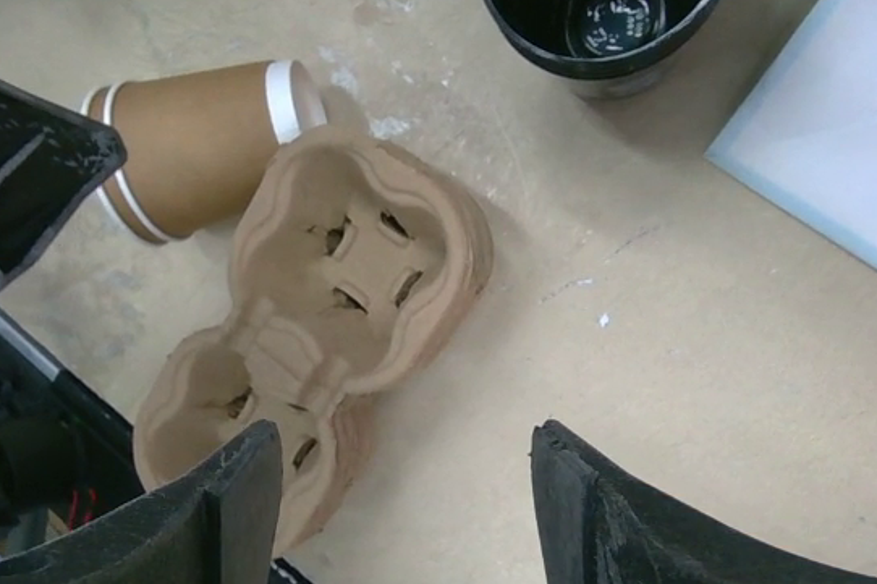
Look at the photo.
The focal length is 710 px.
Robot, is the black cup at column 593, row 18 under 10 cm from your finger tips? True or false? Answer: False.
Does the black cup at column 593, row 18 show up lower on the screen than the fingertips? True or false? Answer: False.
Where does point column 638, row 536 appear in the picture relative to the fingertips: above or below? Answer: Below.
